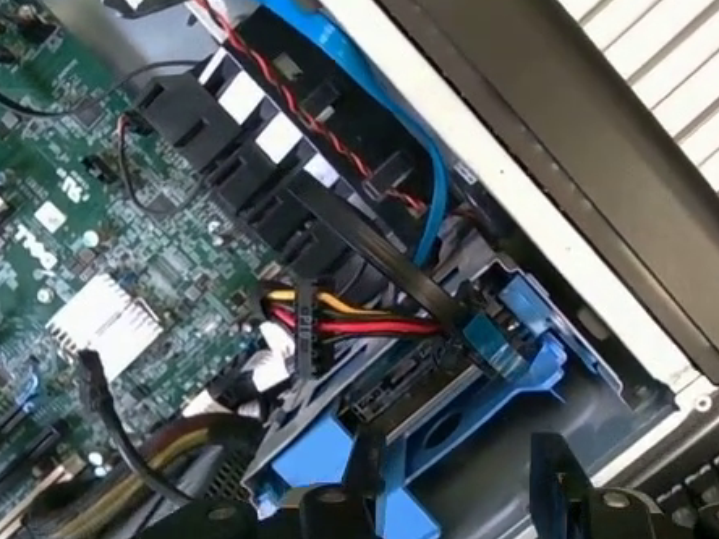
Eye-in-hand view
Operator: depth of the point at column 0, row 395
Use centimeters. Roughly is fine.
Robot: About 37 centimeters from the camera.
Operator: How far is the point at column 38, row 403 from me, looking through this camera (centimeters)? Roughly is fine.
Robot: Close to 37 centimeters.
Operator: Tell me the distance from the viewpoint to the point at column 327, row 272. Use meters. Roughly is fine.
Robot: About 0.27 meters.
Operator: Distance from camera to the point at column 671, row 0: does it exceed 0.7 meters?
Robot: No
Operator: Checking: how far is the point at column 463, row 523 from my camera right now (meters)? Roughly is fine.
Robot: 0.23 meters.
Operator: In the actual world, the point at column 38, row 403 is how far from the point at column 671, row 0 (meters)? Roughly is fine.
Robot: 0.41 meters
